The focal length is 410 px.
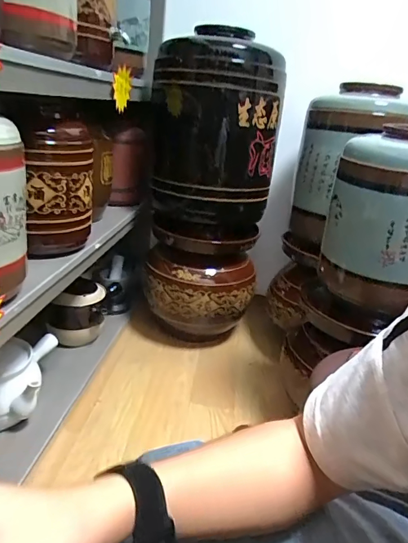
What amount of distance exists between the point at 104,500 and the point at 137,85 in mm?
1113

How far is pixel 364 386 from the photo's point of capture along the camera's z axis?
11.33 inches

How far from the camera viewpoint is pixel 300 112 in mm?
1119

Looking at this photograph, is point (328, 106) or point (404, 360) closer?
point (404, 360)

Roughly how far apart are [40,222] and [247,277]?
0.62 meters

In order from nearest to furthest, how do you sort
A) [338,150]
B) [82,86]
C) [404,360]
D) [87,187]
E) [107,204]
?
[404,360] → [82,86] → [87,187] → [338,150] → [107,204]

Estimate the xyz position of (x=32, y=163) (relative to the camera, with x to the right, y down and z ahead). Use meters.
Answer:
(-0.317, -0.200, 0.755)

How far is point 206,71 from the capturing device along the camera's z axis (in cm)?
97.9

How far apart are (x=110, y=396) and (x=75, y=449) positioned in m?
0.18

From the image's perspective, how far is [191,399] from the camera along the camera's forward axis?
1088 millimetres

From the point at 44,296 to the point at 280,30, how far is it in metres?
0.86

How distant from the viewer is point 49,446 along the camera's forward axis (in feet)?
2.90

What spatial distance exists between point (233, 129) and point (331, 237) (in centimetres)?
47.3

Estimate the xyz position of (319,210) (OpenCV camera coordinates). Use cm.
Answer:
(30.9, -16.2, 109.7)

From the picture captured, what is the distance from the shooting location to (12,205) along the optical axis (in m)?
0.60

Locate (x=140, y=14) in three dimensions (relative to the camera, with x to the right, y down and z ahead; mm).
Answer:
(-148, -602, 956)

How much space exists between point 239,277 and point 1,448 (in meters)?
0.73

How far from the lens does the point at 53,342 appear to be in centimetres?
105.3

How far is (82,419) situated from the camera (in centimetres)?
98.5

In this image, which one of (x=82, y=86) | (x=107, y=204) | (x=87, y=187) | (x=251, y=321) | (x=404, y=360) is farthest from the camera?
(x=251, y=321)

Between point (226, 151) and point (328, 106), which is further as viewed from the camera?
point (226, 151)

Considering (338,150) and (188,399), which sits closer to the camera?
(338,150)

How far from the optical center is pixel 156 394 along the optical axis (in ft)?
3.62
